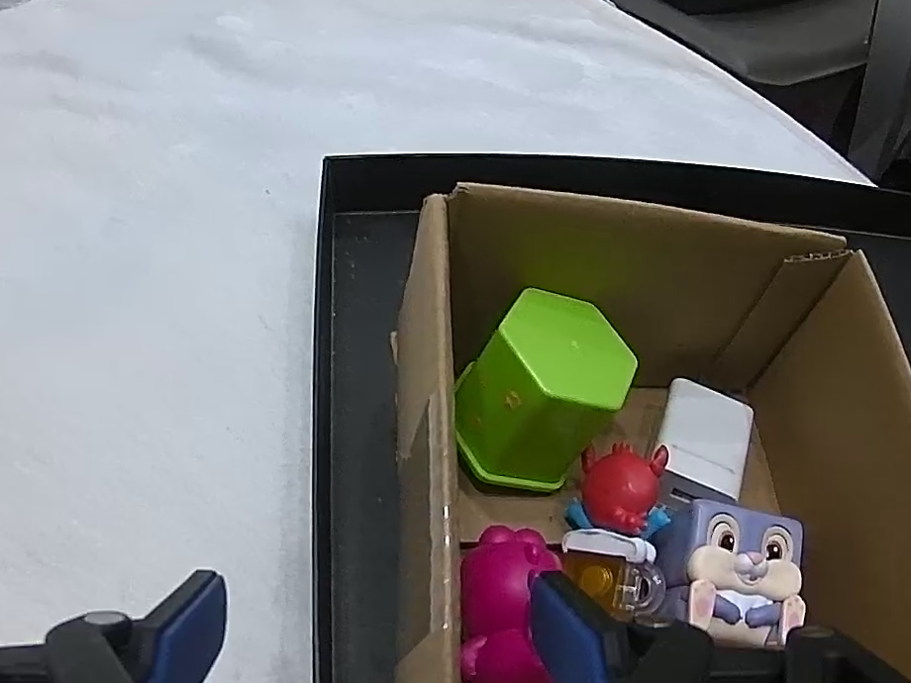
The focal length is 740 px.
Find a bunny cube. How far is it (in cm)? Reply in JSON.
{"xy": [750, 557], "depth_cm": 21.3}
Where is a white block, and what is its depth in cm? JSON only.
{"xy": [704, 432], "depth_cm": 26.1}
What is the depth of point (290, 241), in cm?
35.4
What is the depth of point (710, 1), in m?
0.534
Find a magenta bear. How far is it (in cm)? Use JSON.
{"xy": [503, 622], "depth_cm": 21.4}
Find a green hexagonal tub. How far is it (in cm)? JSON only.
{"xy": [538, 383], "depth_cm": 22.4}
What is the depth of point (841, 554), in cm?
22.2
